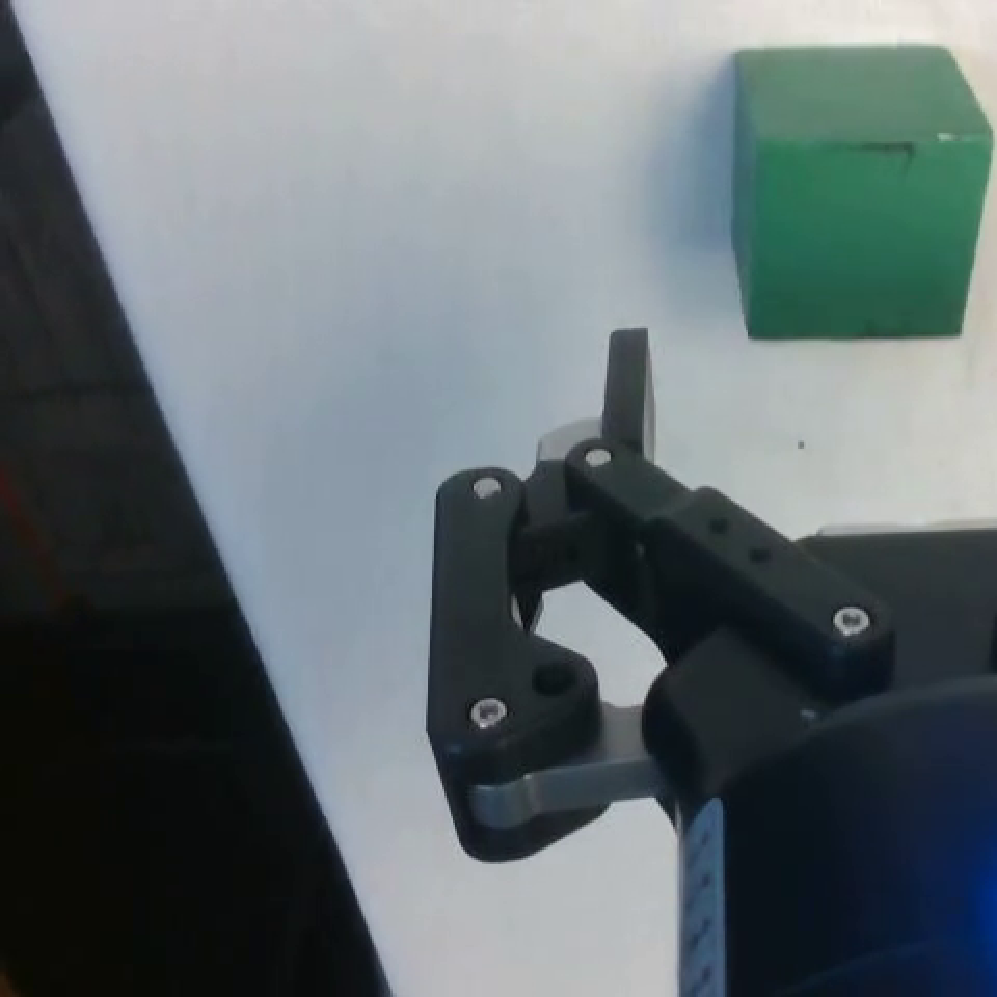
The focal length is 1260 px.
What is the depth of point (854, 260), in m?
0.273
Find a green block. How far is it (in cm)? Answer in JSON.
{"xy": [852, 192], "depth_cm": 26.3}
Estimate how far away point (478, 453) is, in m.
0.369
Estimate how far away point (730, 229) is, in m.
0.324
